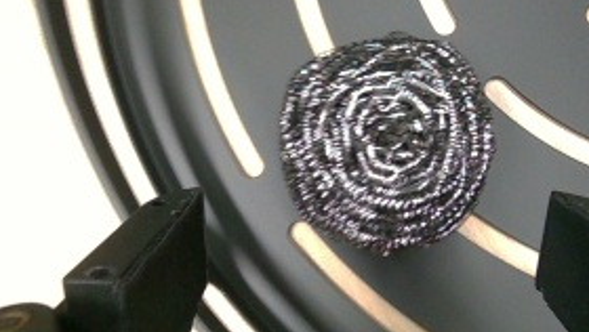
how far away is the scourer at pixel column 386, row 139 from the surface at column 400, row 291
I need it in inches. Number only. 2.4
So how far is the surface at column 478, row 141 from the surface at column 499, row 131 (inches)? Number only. 1.4
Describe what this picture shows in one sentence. A shiny coiled metal scourer sits on a dark, round-edged surface with curved slots, with black gripper jaws visible at the left and right edges.
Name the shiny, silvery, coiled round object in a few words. a metal scourer
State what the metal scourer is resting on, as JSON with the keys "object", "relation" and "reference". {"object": "metal scourer", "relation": "on", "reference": "dark slotted surface"}
